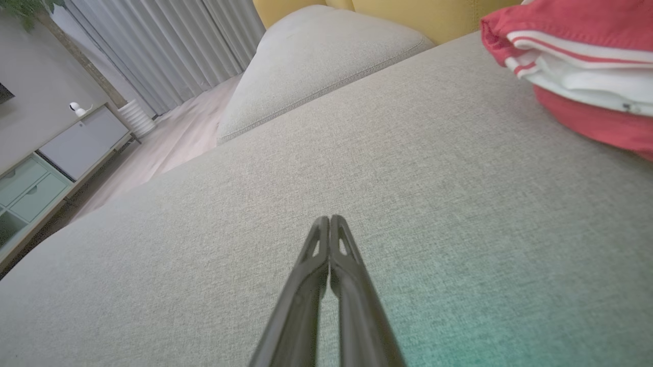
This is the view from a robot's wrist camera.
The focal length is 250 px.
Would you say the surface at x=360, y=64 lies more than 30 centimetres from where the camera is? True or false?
True

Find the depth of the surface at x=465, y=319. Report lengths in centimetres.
About 11.3 centimetres

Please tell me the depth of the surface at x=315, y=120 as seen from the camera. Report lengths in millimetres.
About 302 millimetres

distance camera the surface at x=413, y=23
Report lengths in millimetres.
About 610 millimetres

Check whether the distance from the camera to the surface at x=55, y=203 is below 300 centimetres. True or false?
True

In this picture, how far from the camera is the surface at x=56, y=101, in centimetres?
About 218.3 centimetres

